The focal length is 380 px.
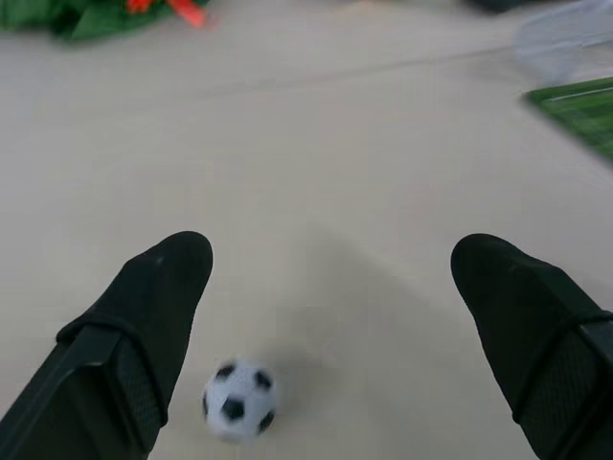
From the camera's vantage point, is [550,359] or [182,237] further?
[182,237]

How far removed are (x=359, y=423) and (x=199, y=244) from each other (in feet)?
0.22

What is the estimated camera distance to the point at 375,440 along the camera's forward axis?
10.0cm

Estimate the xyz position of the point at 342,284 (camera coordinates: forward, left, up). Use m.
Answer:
(0.145, -0.014, -0.020)

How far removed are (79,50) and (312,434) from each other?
1.401 ft

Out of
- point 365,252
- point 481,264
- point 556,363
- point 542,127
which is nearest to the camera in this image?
point 556,363

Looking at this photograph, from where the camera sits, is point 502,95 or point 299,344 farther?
point 502,95

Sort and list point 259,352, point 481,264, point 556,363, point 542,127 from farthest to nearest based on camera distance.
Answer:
point 542,127, point 259,352, point 481,264, point 556,363

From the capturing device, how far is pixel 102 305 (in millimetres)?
65

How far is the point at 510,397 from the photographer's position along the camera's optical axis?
7.5cm

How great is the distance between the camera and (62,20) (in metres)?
0.41

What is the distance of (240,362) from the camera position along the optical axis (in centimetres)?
12.2

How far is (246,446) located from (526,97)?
275 mm

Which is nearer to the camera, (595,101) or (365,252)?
(365,252)

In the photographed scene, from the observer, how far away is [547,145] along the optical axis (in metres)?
0.21

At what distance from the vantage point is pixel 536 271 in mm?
74

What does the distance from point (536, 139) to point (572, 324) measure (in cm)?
19.5

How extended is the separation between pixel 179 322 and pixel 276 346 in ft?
0.18

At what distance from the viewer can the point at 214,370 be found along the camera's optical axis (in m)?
0.12

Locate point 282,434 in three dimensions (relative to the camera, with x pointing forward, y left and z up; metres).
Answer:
(0.107, 0.007, -0.058)

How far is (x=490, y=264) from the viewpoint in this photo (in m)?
0.09

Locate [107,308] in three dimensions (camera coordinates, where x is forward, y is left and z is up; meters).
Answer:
(0.064, 0.034, -0.013)

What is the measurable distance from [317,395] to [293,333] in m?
0.02
